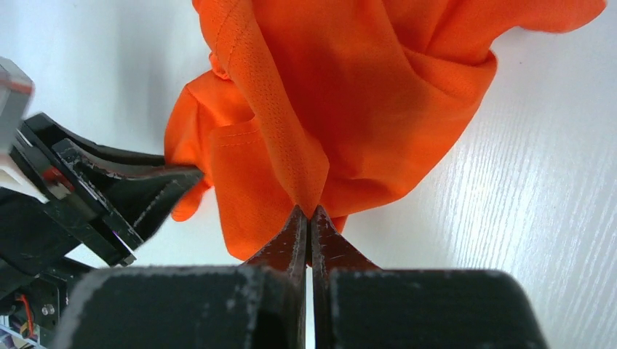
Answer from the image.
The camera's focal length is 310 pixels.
- How far is the point at [568, 184] from me, looking through this camera, in inches? Just the number.
= 8.1
- Tell me which of the orange t-shirt at [350, 87] and the point at [279, 81] sits nearer to the lens.
= point at [279, 81]
- How far does the camera sit from the point at [89, 91], in inches? Just the number.
= 13.3
- distance from camera to the point at [531, 246], in inches? Just the number.
= 8.6
